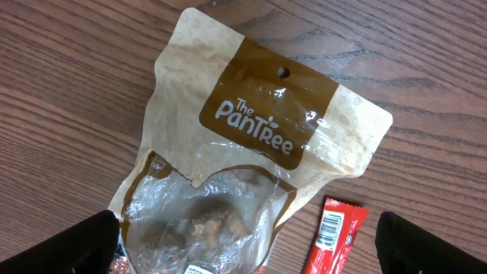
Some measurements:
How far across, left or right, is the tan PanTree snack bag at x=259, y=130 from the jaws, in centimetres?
The horizontal offset in the image from the tool tip to the tan PanTree snack bag at x=259, y=130 is 1.1 centimetres right.

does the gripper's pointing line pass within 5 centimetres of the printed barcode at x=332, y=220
nope

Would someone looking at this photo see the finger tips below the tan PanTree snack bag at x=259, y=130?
Yep.

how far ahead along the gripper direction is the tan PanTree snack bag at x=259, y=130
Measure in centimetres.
Depth-wise, along the approach, the tan PanTree snack bag at x=259, y=130 lies in front of the fingers by 7.0 centimetres.

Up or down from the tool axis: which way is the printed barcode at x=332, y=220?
In the tool frame, pointing straight at the printed barcode at x=332, y=220 requires the gripper to move down.

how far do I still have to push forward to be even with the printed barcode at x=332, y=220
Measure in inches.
The printed barcode at x=332, y=220 lies ahead of the gripper tips, along the gripper axis, by 2.8 inches.

